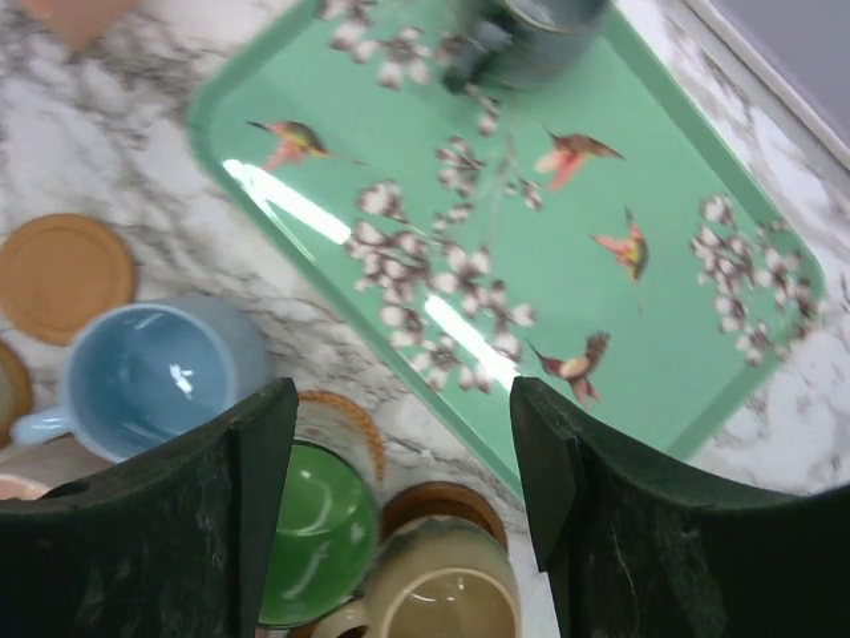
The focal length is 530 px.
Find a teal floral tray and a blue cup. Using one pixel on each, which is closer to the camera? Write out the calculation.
Teal floral tray: pixel (567, 231), depth ≈ 40.3 cm
Blue cup: pixel (154, 368), depth ≈ 35.2 cm
Depths: 35.2 < 40.3
Closer to the camera: blue cup
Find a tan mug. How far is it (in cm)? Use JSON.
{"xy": [468, 604], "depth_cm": 37.5}
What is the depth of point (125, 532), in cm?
6.2
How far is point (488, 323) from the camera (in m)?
0.398
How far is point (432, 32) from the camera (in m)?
0.385
